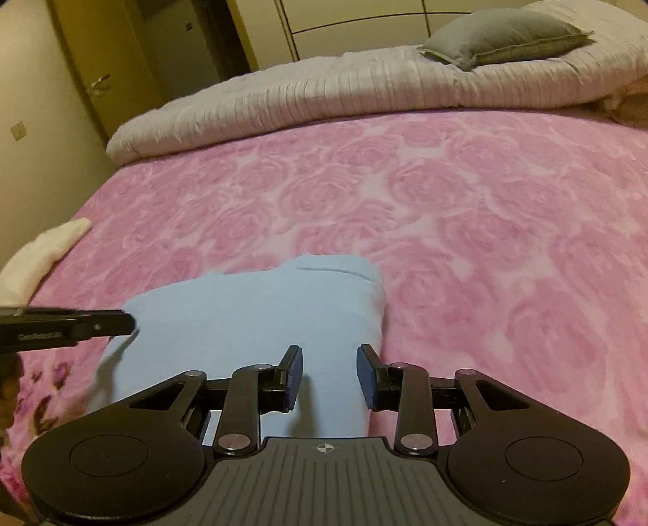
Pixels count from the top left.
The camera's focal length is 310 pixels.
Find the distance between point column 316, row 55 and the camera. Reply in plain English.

From the viewpoint of this photo, point column 316, row 55 is 68.9 inches away.

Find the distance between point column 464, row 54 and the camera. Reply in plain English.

From the viewpoint of this photo, point column 464, row 54 is 21.4 inches away.

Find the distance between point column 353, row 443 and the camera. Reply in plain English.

From the viewpoint of this photo, point column 353, row 443 is 2.2 inches away.

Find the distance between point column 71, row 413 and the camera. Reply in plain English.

From the viewpoint of this photo, point column 71, row 413 is 9.1 inches away.

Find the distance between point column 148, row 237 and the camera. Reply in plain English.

From the viewpoint of this photo, point column 148, row 237 is 19.3 inches away.

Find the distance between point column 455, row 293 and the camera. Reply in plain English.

From the viewpoint of this photo, point column 455, row 293 is 9.9 inches away.

